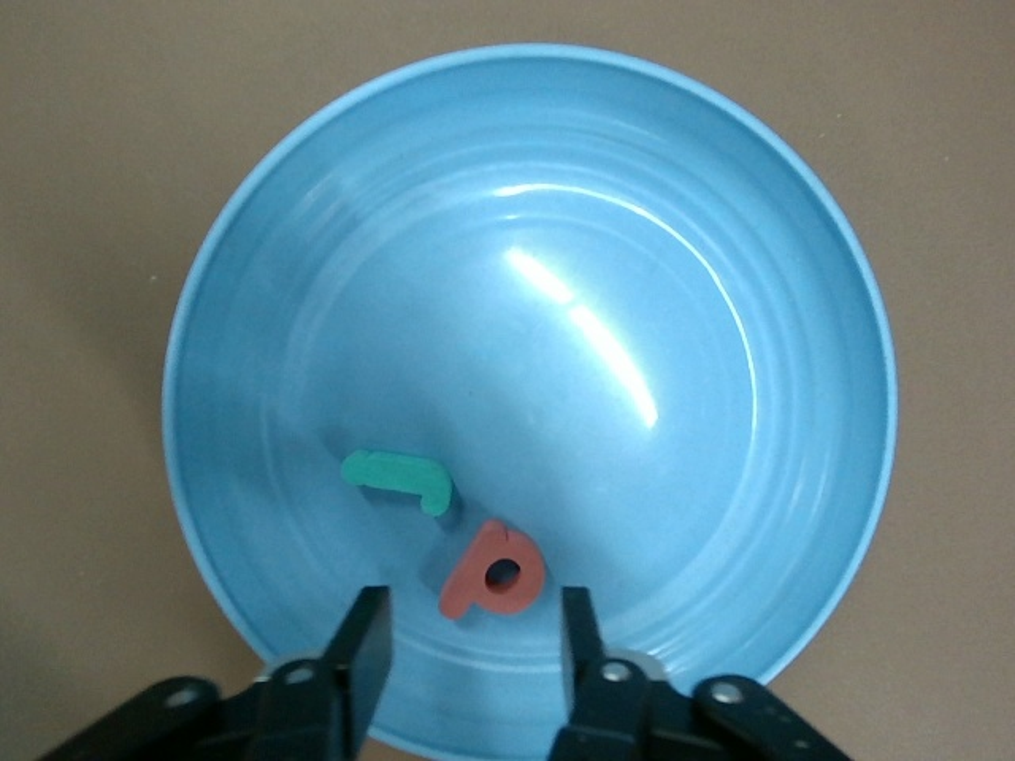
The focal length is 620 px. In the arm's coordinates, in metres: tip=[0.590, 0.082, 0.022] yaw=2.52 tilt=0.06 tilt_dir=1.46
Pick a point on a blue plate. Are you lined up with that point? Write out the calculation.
Blue plate: at (536, 268)
Spot straight below the gripper: (476, 585)
Gap right in the picture ~ 0.020 m
Gap up in the picture ~ 0.093 m
Picture right, in the arm's axes = (cos(yaw), sin(yaw)) = (cos(2.52), sin(2.52)) = (-0.813, 0.582)
Picture up, in the arm's axes = (-sin(yaw), cos(yaw)) = (-0.582, -0.813)
Move = gap right * picture right + gap up * picture up = 0.020 * (-0.813, 0.582) + 0.093 * (-0.582, -0.813) = (-0.070, -0.064) m
Target = tip + move = (0.590, 0.082) + (-0.070, -0.064) = (0.520, 0.018) m
Distance to move = sqrt((-0.070)**2 + (-0.064)**2) = 0.095 m
Lined up (within 0.02 m)? 0.095 >= 0.02, so no
